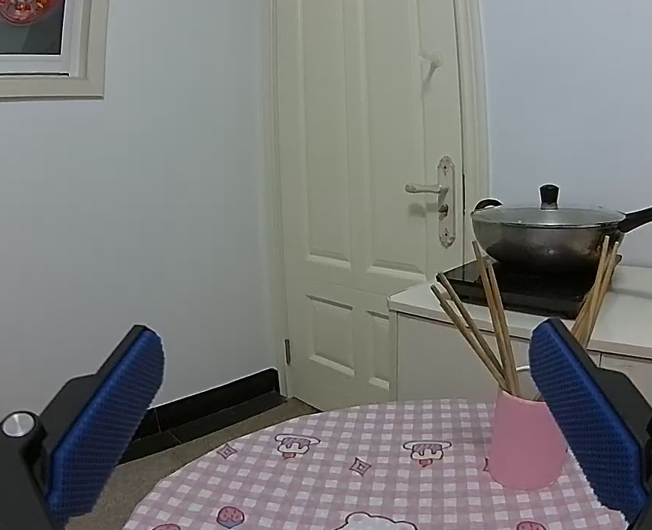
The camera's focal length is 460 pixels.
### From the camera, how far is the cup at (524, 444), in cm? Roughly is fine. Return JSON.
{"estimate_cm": 38}

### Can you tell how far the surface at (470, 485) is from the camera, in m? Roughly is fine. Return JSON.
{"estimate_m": 0.42}

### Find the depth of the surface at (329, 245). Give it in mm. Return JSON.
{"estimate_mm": 1638}

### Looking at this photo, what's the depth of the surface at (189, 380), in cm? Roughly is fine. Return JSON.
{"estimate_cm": 175}

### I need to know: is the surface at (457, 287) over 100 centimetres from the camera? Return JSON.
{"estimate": false}

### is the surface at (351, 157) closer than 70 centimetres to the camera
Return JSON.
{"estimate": false}

